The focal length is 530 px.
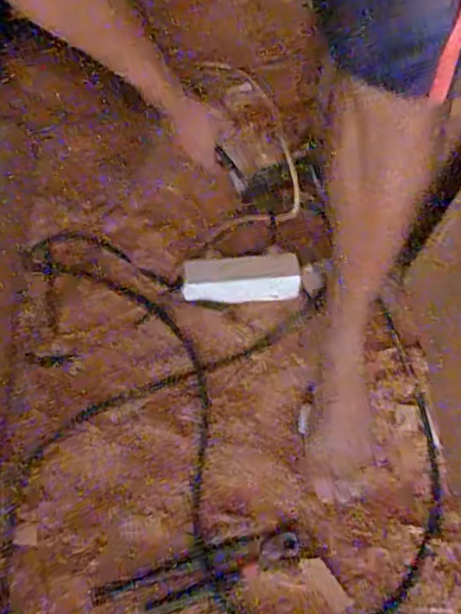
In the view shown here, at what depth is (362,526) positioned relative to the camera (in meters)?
0.619

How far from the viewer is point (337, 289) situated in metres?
0.716

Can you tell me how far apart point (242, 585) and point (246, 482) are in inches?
4.25

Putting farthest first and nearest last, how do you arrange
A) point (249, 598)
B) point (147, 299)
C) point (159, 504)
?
1. point (147, 299)
2. point (159, 504)
3. point (249, 598)

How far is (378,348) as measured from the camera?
0.682 meters

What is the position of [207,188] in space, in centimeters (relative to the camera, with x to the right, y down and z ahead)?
(-3.2, -16.7, 74.5)

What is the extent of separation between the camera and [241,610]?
1.876 ft

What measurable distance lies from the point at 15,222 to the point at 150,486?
0.370 meters

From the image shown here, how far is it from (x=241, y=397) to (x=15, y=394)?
276 mm

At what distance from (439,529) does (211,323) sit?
364 millimetres

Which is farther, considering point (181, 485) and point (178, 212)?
point (178, 212)

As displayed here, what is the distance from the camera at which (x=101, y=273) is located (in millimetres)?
729

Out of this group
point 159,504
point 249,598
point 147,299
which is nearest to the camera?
point 249,598

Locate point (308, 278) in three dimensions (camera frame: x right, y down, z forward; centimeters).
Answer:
(10.7, -4.0, 72.9)

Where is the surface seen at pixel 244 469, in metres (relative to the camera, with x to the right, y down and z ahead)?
(0.017, 0.195, 0.647)

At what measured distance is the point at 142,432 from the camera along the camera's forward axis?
2.199ft

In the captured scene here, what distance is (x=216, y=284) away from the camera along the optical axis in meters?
0.738

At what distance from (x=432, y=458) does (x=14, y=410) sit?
0.497 metres

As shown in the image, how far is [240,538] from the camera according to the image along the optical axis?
608 millimetres

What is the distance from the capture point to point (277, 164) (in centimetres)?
74.2

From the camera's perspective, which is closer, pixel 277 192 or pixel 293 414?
pixel 293 414

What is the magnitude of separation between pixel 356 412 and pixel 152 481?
0.865 ft

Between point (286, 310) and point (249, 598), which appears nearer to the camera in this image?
point (249, 598)
